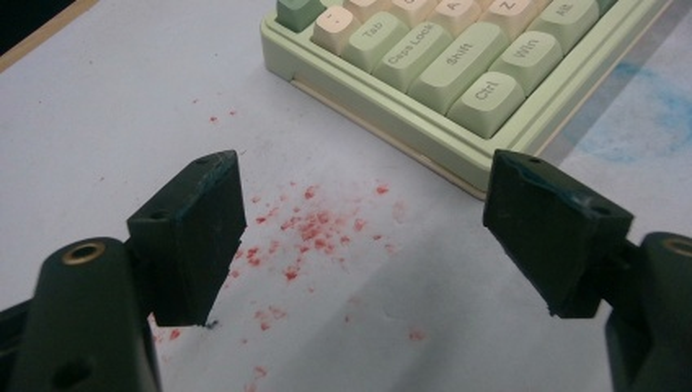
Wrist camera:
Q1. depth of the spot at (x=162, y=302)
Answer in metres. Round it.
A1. 0.08 metres

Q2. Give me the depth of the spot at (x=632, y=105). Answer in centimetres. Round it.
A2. 14 centimetres

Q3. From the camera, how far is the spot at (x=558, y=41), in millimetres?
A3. 129 millimetres

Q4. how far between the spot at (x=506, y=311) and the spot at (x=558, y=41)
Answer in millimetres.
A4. 99 millimetres

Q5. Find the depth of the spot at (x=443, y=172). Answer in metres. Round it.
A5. 0.14 metres

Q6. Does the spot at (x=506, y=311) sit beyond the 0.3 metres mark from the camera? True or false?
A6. false

